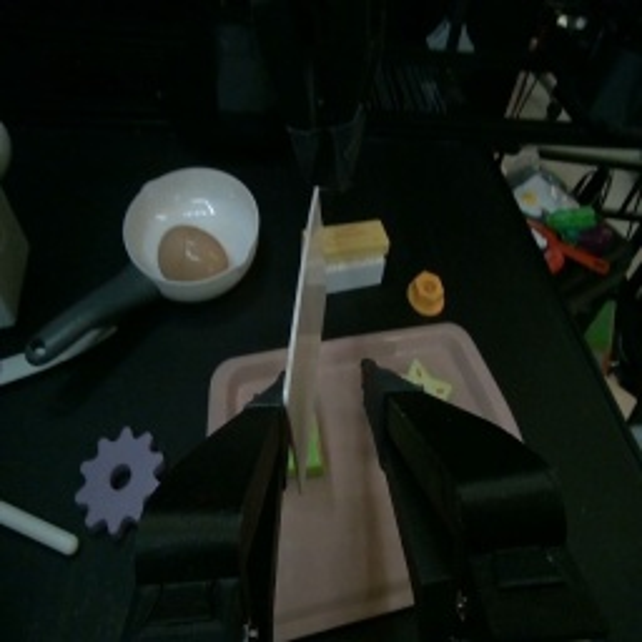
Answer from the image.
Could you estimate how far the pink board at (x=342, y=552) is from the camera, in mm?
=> approx. 254 mm
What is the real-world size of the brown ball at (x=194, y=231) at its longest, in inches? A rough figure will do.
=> approx. 2 in
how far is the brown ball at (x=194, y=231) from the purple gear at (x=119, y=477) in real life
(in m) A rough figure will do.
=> approx. 0.16 m
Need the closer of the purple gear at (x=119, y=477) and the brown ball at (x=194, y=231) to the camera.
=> the purple gear
